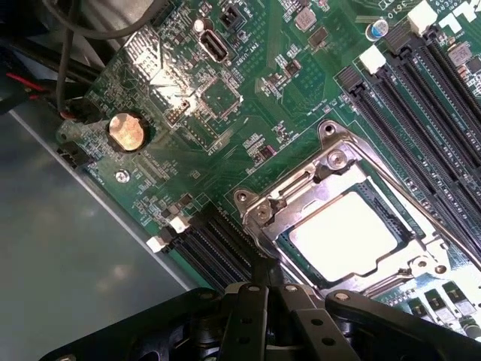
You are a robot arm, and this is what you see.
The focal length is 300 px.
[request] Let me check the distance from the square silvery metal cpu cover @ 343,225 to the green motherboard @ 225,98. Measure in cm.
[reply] 8.5 centimetres
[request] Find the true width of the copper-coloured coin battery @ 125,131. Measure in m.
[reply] 0.020 metres
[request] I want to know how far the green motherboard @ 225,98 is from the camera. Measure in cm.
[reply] 14.3 centimetres
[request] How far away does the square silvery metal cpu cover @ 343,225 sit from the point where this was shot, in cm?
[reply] 14.6 centimetres
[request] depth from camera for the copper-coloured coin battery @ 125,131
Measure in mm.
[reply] 153 millimetres
